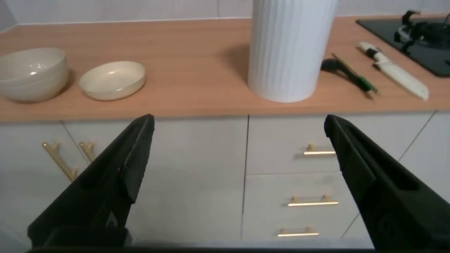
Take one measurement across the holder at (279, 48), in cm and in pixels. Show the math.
True size ≈ 12.9 cm
Opposite edges: (250, 47), (324, 52)
Size in the image = √((324 − 250)² + (52 − 47)²) = 74 px
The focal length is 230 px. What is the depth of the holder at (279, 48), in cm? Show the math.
Depth = focal length × true size ÷ size in the image = 230 × 12.9 ÷ 74 = 40.1 cm
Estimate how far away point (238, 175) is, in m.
0.593
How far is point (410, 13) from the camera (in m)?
0.689
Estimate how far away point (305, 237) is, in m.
0.857
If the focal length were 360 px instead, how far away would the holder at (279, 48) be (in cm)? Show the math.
Depth = focal length × true size ÷ size in the image = 360 × 12.9 ÷ 74 = 62.8 cm
